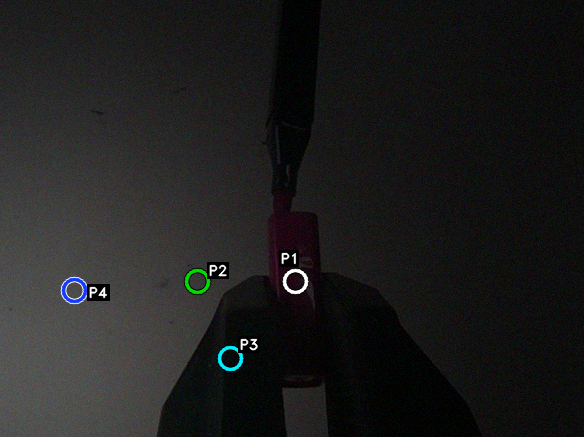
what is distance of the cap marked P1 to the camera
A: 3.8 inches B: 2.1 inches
A: 3.8 inches
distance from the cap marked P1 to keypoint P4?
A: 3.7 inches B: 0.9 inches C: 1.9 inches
A: 3.7 inches
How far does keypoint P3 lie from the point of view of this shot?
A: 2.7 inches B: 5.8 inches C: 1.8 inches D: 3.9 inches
A: 2.7 inches
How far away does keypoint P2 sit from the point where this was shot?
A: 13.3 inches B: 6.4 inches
B: 6.4 inches
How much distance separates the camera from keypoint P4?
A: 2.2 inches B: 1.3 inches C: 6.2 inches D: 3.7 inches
C: 6.2 inches
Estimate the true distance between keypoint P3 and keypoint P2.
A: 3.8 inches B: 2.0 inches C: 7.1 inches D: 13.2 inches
A: 3.8 inches
